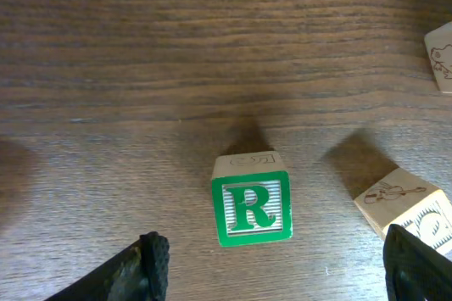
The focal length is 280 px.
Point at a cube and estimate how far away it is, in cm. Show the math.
Position in the image: (250, 177)
Opposite edges: (214, 202), (289, 194)
Apparent size = √((289 − 214)² + (202 − 194)²) = 75 px
Physical size ≈ 2.9 cm
Distance from the camera = focal length × physical size ÷ apparent size = 280 × 2.9 ÷ 75 = 10.8 cm
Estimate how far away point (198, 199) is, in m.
0.138
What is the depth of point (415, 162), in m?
0.145
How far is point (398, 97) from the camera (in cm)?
13.7
